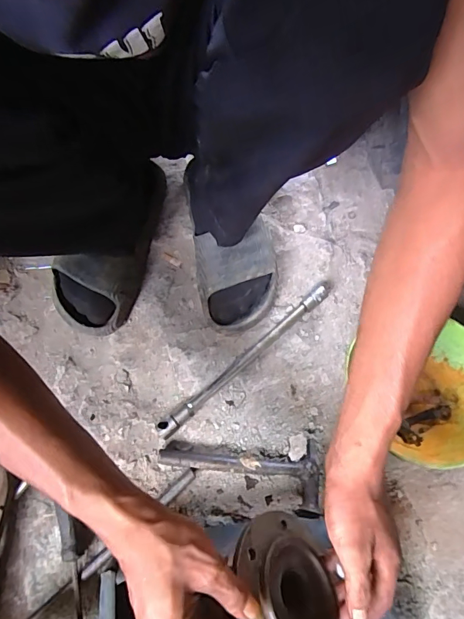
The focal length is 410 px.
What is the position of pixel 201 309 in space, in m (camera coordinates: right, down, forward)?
(-0.045, 0.000, 0.600)

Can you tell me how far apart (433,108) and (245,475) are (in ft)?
1.49

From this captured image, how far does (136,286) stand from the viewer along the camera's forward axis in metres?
0.59

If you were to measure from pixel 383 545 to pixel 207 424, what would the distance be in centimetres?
27.8

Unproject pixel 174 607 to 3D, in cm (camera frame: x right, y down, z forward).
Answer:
(-4.0, 20.8, 28.3)

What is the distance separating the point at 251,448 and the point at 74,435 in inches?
10.73

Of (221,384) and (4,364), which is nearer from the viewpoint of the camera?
(4,364)

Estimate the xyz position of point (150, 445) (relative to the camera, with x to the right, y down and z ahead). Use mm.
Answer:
(-107, 180, 538)

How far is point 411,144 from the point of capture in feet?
0.99

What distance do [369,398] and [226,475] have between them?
0.907 ft

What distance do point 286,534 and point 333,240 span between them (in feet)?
1.36

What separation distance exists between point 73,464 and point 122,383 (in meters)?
0.26

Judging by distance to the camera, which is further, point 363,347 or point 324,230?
point 324,230

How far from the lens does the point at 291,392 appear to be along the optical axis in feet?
1.84

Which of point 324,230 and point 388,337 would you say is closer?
point 388,337

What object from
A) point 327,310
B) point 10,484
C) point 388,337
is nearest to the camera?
point 388,337

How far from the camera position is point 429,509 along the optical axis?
51.9 cm

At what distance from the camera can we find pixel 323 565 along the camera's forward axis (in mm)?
395

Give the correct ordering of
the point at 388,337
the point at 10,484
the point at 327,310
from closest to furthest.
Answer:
the point at 388,337 → the point at 10,484 → the point at 327,310

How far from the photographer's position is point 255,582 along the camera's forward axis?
1.140ft

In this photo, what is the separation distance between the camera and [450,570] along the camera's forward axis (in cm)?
49.1

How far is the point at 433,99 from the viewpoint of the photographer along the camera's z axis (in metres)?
0.24

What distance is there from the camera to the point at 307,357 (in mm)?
578
